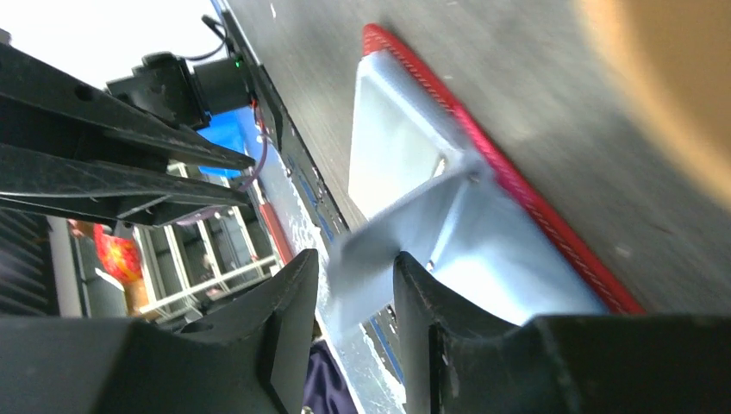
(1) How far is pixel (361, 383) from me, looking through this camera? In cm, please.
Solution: about 57.0 cm
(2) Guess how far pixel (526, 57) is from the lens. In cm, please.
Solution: about 9.9 cm
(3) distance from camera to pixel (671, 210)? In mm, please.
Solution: about 79 mm
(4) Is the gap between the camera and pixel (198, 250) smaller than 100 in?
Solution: no
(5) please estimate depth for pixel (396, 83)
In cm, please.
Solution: about 14.0 cm
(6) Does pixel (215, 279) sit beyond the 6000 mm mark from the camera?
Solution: no
